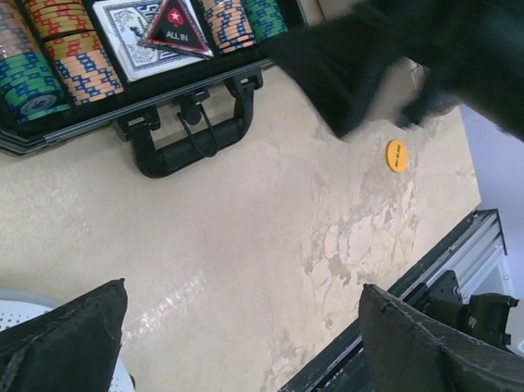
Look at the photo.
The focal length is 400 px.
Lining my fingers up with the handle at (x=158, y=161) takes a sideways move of 8.5 centimeters to the left.
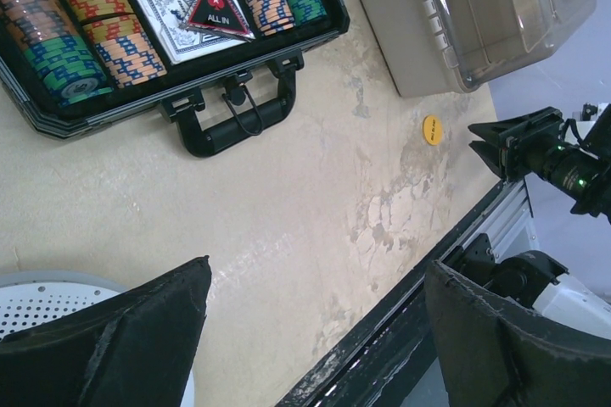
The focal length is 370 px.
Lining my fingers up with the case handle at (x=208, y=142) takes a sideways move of 11.1 centimeters to the left.
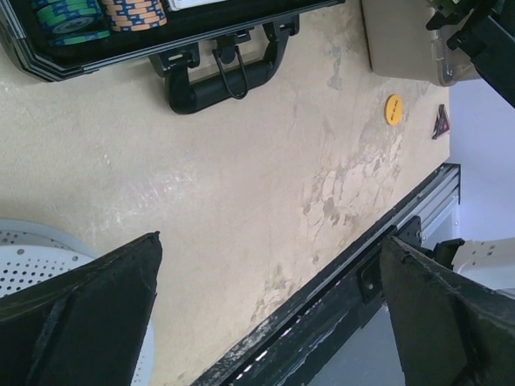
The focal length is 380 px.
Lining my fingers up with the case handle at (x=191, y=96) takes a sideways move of 7.7 centimeters to the left.
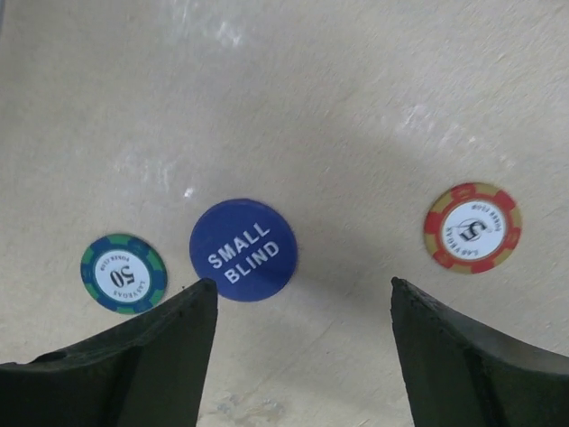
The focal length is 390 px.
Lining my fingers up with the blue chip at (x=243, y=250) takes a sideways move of 2.6 centimeters to the left.
